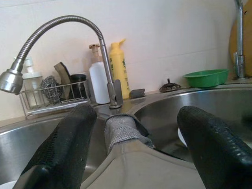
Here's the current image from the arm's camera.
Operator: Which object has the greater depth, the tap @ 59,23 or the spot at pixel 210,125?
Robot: The tap @ 59,23, by depth.
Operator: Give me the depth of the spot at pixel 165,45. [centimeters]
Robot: Depth: 56.4 cm.
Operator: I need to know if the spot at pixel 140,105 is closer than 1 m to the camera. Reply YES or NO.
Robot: YES
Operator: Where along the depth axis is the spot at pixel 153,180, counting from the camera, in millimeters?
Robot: Around 152 mm.
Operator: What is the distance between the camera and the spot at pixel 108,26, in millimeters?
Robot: It's about 521 mm away.
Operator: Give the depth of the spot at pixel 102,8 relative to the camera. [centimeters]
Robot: Estimated at 51.0 cm.
